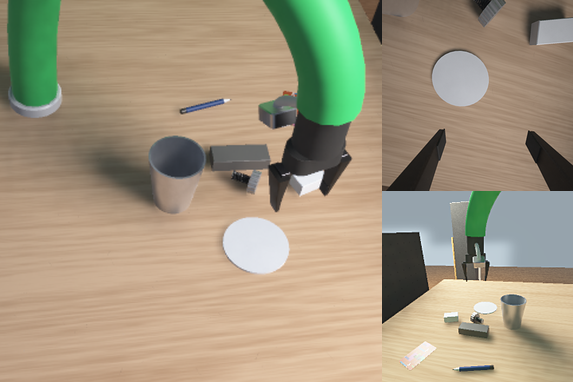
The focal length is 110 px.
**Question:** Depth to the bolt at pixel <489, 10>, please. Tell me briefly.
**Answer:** The bolt at pixel <489, 10> sits about 0.139 m away.

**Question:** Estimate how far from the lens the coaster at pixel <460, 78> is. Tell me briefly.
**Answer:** It's roughly 0.204 m from the lens.

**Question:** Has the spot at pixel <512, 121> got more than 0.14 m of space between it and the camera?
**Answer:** yes

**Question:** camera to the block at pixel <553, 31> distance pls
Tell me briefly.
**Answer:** It's about 0.163 m away.

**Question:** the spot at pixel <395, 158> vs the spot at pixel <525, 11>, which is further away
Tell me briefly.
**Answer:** The spot at pixel <395, 158>, by depth.

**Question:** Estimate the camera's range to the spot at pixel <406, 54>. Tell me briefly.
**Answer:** Roughly 0.189 m.

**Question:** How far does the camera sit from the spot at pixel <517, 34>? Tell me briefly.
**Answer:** I'd say 0.184 m.

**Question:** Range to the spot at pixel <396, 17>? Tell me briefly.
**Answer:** Close to 0.169 m.

